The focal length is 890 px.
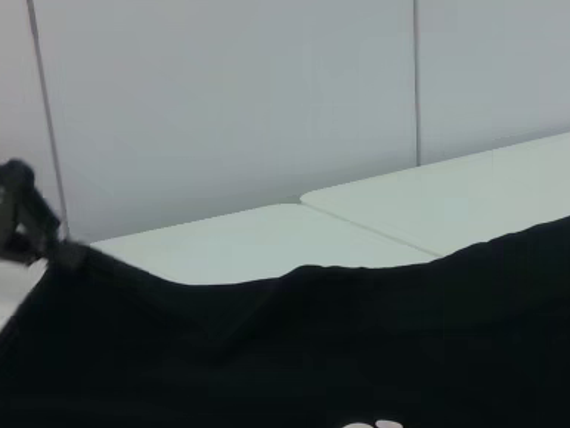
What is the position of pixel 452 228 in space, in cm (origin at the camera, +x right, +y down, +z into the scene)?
(14.4, 1.2, 76.2)

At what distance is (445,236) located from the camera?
2.432 ft

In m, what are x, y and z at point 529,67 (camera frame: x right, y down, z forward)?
(0.283, -0.170, 1.034)

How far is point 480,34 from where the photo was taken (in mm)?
990

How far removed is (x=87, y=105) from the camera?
82.5cm

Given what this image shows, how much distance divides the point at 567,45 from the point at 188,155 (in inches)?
18.93

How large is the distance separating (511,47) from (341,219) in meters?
0.346

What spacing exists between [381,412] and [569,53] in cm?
71.9

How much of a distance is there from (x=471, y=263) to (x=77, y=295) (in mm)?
285

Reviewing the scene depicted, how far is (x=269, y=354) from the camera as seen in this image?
533mm

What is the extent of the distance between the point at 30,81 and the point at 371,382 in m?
0.460

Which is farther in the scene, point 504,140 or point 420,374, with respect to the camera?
point 504,140

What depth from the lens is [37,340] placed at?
566 millimetres

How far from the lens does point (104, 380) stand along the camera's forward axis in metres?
0.522

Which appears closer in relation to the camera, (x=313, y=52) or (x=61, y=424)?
(x=61, y=424)

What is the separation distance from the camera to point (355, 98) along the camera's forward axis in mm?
943

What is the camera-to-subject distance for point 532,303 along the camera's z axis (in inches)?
23.07

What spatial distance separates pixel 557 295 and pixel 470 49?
46.2 cm

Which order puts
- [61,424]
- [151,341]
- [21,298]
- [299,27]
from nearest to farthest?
[61,424] → [151,341] → [21,298] → [299,27]

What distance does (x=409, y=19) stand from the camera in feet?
3.104

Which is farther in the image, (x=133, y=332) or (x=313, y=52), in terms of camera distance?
(x=313, y=52)

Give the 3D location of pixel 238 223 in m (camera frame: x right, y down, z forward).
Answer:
(-0.043, 0.009, 0.830)

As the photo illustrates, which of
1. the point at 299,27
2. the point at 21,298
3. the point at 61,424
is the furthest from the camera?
the point at 299,27
